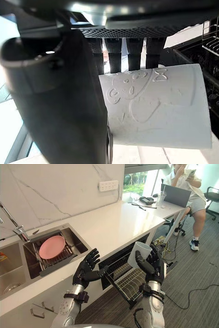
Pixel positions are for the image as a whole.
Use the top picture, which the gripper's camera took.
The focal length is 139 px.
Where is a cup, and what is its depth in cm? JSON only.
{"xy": [158, 107], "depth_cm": 10.0}
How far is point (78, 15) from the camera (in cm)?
7.3
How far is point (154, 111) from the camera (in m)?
0.10
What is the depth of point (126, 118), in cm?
10.4
